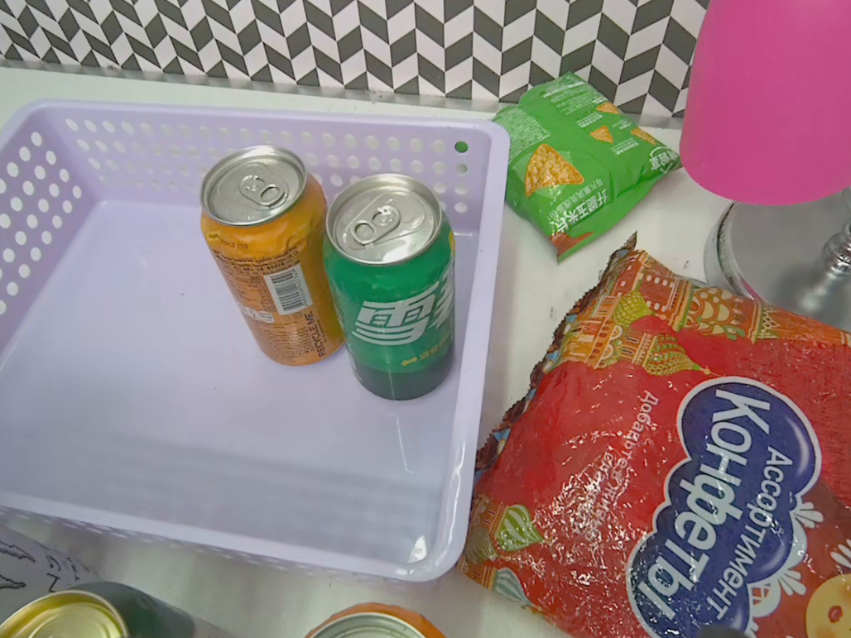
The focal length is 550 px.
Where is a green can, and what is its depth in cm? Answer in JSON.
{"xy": [387, 232], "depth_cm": 25.7}
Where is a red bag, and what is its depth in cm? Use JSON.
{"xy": [747, 472], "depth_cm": 25.5}
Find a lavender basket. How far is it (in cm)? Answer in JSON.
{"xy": [45, 369], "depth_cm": 36.5}
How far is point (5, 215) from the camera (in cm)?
39.0
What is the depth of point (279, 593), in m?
0.286
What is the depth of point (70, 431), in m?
0.340
